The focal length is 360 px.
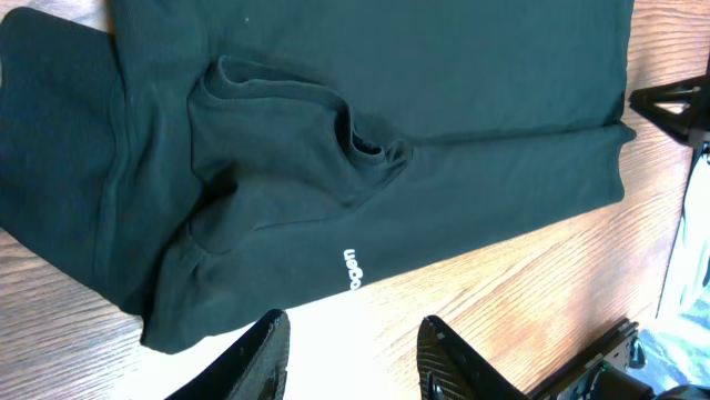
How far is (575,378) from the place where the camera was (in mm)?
510

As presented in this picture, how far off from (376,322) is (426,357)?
0.845 ft

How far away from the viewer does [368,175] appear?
0.30 m

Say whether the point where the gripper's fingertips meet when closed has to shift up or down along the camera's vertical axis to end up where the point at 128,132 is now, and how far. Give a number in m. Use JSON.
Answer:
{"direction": "up", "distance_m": 0.073}

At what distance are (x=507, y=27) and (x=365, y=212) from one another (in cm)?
23.3

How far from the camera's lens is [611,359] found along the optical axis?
553 millimetres

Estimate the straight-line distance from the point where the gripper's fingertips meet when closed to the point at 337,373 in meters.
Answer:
0.25

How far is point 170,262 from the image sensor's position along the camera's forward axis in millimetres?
226

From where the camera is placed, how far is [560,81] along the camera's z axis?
0.41m

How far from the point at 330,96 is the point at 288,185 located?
7.3cm

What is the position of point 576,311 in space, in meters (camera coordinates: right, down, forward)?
(0.323, 0.162, 0.524)

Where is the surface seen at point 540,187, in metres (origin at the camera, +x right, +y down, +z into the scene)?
(0.216, -0.016, 0.419)

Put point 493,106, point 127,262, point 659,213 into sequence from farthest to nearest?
point 659,213, point 493,106, point 127,262

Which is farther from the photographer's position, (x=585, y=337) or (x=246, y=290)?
(x=585, y=337)

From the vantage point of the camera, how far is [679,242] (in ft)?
2.25

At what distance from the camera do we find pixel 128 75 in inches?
7.99

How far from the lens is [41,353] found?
20.5 centimetres

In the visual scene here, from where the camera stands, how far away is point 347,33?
269 millimetres

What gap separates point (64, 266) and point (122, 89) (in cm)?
10.5

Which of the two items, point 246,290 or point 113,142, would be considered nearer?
point 113,142

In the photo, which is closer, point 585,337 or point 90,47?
point 90,47

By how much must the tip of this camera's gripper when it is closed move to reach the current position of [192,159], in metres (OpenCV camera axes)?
(-0.104, -0.060, 0.136)

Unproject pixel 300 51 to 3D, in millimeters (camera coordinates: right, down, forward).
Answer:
(-40, -106, 256)

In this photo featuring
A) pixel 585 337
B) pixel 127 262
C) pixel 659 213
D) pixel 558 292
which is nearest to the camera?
pixel 127 262

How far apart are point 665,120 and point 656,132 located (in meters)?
0.16

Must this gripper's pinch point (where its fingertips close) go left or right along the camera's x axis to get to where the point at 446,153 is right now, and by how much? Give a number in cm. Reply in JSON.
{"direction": "right", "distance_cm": 8.5}

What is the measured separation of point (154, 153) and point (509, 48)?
33.3 centimetres
